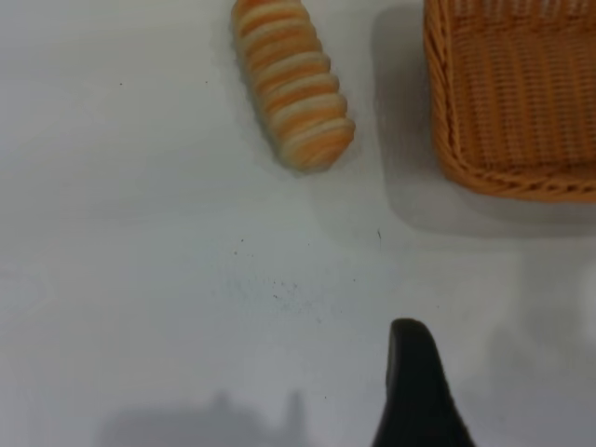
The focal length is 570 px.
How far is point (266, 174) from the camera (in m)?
0.43
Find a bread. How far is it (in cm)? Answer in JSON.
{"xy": [301, 104], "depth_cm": 40.5}
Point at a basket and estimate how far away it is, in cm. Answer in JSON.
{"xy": [512, 62], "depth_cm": 46.4}
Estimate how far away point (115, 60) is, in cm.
43.7
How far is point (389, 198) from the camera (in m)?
0.44
